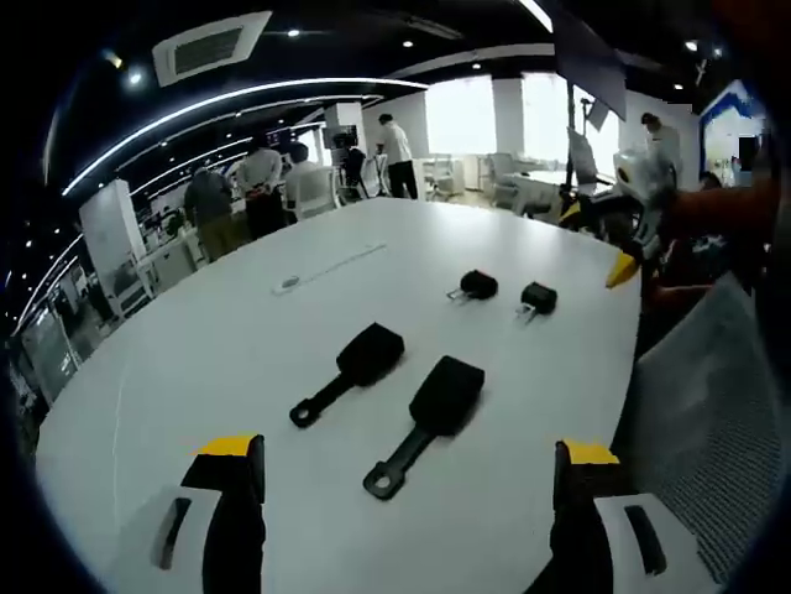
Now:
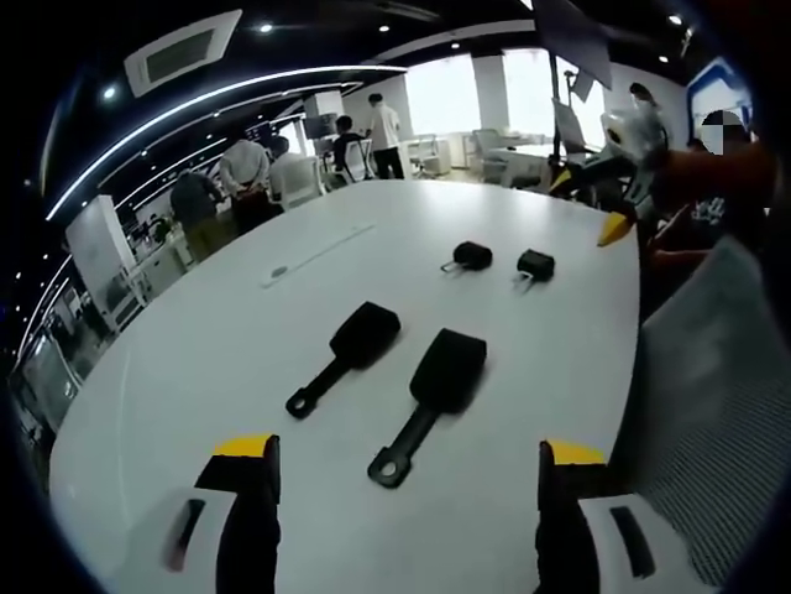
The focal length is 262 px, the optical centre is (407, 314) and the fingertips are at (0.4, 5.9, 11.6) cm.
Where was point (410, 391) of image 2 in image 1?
[409, 412]
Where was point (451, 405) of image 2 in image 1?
[447, 428]
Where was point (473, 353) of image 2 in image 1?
[472, 381]
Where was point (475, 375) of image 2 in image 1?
[472, 401]
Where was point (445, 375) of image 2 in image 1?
[443, 399]
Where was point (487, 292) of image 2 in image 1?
[490, 322]
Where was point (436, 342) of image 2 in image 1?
[438, 367]
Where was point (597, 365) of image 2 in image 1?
[588, 398]
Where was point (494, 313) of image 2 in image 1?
[496, 343]
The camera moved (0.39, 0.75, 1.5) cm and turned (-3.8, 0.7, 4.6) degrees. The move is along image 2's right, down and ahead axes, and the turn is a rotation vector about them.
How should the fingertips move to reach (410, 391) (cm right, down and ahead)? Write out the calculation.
Same point in image 1: (409, 412)
Lens distortion: small
Without the rotation = (409, 412) rotated by (3.8, -0.7, -4.6) degrees = (413, 392)
Disparity in x = 413 - 410 = 3 px, too small to triangulate
Depth: about 22.7 cm
Right of the camera: about 0.3 cm
Down from the camera: about 6.9 cm
From the fingertips = (right, down, depth) - fingertips = (0.3, 6.9, 22.7) - (0.4, 5.9, 11.6) = (-0.1, 1.0, 11.1) cm
Between the fingers? no
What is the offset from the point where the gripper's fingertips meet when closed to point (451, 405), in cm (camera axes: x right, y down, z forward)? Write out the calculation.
Same point in image 1: (447, 428)
Lens distortion: small
Without the rotation = (447, 428) rotated by (3.8, -0.7, -4.6) degrees = (451, 404)
Disparity in y = 404 - 405 = -1 px, too small to triangulate
Depth: about 21.9 cm
Right of the camera: about 3.9 cm
Down from the camera: about 8.0 cm
From the fingertips = (right, down, depth) - fingertips = (3.9, 8.0, 21.9) - (0.4, 5.9, 11.6) = (3.5, 2.1, 10.3) cm
Between the fingers? no
